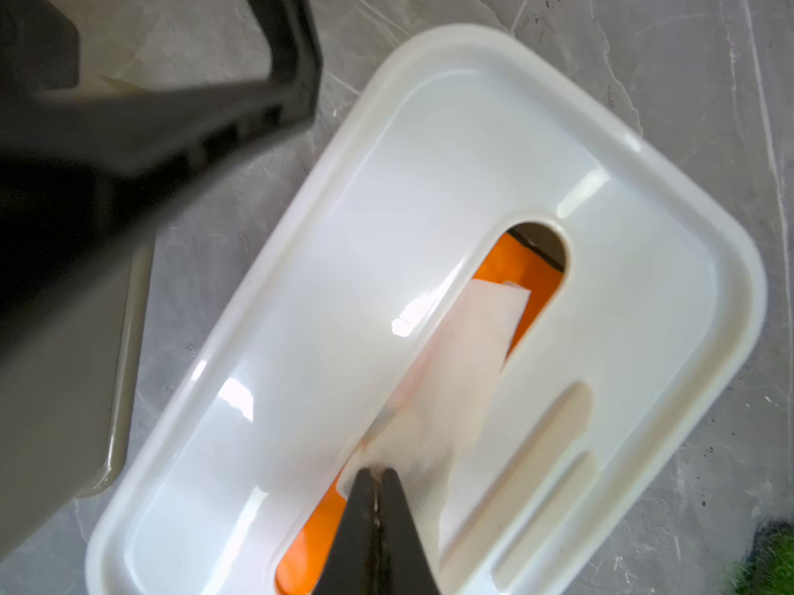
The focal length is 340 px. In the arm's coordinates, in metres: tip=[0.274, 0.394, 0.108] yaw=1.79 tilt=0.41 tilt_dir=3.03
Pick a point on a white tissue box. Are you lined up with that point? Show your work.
White tissue box: at (401, 195)
Spot straight below the gripper: (348, 373)
Offset right in the picture ~ 0.010 m
Offset up in the picture ~ 0.076 m
Picture right, in the arm's axes = (cos(yaw), sin(yaw)) = (cos(1.79), sin(1.79)) = (-0.217, 0.976)
Picture up, in the arm's axes = (-sin(yaw), cos(yaw)) = (-0.976, -0.217)
Move = offset right * picture right + offset up * picture up = 0.010 * (-0.217, 0.976) + 0.076 * (-0.976, -0.217) = (-0.076, -0.007) m
Target = tip + move = (0.274, 0.394) + (-0.076, -0.007) = (0.198, 0.387) m
Distance to move = sqrt((-0.076)**2 + (-0.007)**2) = 0.076 m
Lined up (within 0.02 m)? 0.076 >= 0.02, so no
